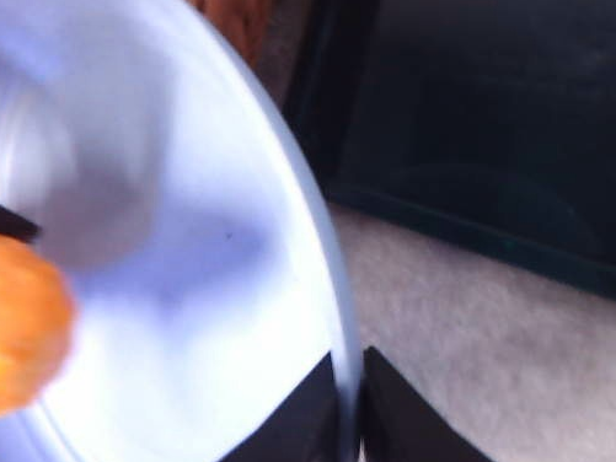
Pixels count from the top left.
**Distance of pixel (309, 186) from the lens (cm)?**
Looks like 9.9 centimeters.

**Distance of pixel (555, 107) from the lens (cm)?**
Looks like 19.5 centimeters.

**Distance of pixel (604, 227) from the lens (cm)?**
Looks like 18.2 centimeters.

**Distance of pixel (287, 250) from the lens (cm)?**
Looks like 13.6 centimeters.

